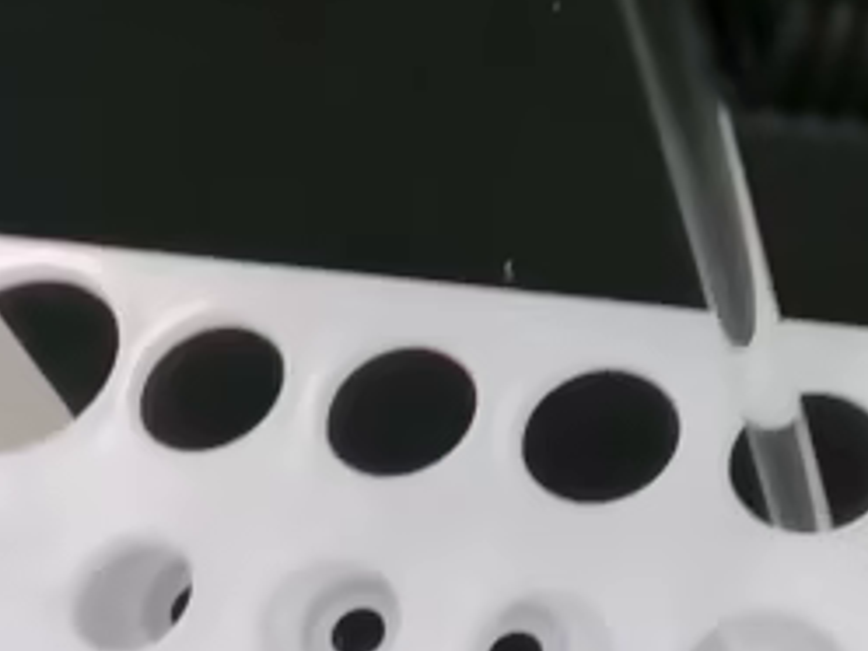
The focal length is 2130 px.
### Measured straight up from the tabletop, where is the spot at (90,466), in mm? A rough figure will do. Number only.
90

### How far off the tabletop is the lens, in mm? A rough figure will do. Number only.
338

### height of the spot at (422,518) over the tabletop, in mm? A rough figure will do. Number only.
91

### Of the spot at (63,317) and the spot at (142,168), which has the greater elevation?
spot at (63,317)

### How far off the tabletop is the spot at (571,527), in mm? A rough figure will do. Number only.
91

